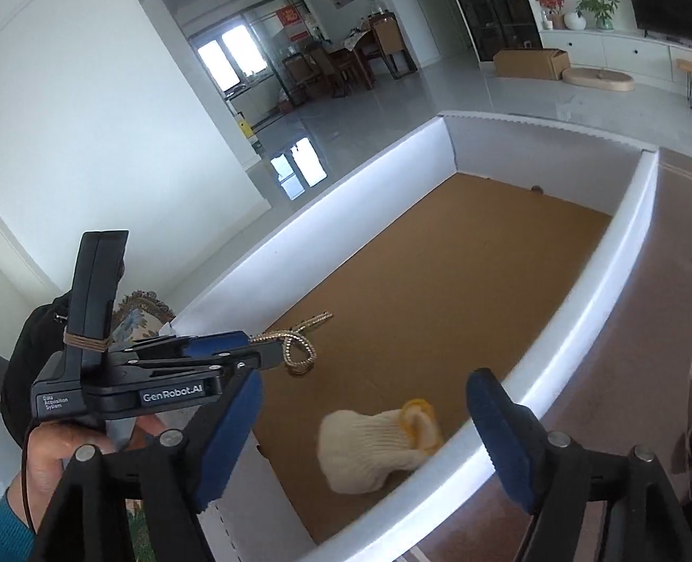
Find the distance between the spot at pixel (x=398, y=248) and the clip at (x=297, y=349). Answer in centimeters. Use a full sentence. A string stretched from the spot at pixel (x=398, y=248) to the clip at (x=297, y=349) would measure 16.9cm.
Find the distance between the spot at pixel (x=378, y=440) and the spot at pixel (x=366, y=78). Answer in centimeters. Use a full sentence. A string stretched from the spot at pixel (x=378, y=440) to the spot at pixel (x=366, y=78) would measure 429.9cm.
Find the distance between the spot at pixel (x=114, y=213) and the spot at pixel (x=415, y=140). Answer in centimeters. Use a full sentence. A string stretched from the spot at pixel (x=114, y=213) to the spot at pixel (x=415, y=140) would measure 187.7cm.
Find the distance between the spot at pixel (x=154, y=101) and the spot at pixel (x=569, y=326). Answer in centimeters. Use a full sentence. A string stretched from the spot at pixel (x=154, y=101) to the spot at pixel (x=569, y=326) would measure 202.3cm.
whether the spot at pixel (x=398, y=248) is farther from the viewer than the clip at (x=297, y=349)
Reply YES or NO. YES
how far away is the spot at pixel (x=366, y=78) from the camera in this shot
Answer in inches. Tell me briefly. The depth of the spot at pixel (x=366, y=78) is 140.0in.
